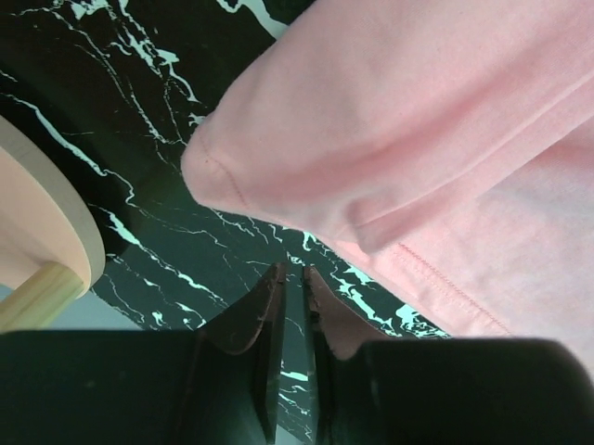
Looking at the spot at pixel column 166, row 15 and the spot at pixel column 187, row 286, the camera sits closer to the spot at pixel column 166, row 15.
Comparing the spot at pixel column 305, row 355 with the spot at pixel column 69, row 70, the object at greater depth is the spot at pixel column 305, row 355.
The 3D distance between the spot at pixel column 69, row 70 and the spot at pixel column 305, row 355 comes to 24 cm.
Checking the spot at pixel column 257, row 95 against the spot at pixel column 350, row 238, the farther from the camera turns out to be the spot at pixel column 350, row 238.
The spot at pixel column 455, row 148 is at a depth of 12 cm.
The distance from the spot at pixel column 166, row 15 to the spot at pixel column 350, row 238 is 12 cm.
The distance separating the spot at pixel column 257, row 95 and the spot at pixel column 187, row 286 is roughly 18 cm.
